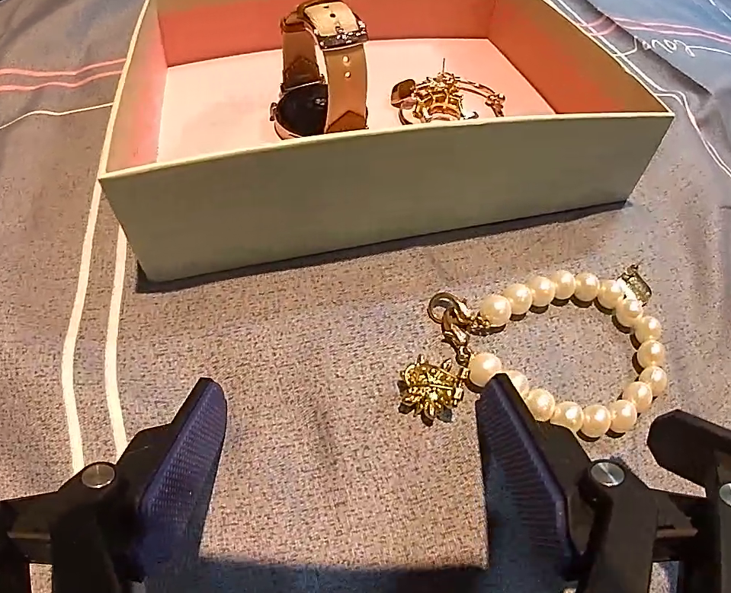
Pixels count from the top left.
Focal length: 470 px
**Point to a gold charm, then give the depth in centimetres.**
[430, 388], 12.6 cm

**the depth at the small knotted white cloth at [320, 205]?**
I'd need a view that shows the small knotted white cloth, and this one doesn't.

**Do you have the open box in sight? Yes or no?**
yes

